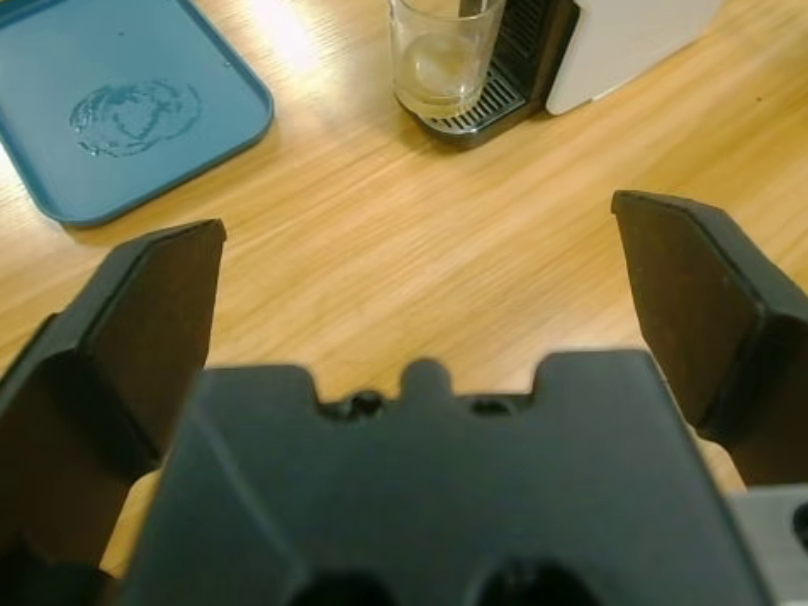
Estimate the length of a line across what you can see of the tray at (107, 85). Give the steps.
Actual size ~ 17.2 cm
Edges: (0, 139), (211, 26)
Apparent size = sqrt((211 - 0)**2 + (139 - 26)**2) = 239 px
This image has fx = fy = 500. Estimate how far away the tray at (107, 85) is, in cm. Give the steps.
Depth = focal length * actual size / apparent size = 500 * 17.2 / 239 = 36.0 cm
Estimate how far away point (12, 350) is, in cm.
29.3
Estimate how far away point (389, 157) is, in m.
0.368
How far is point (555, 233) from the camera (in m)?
0.347
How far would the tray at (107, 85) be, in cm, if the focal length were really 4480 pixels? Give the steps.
Depth = focal length * actual size / apparent size = 4480 * 17.2 / 239 = 322.4 cm
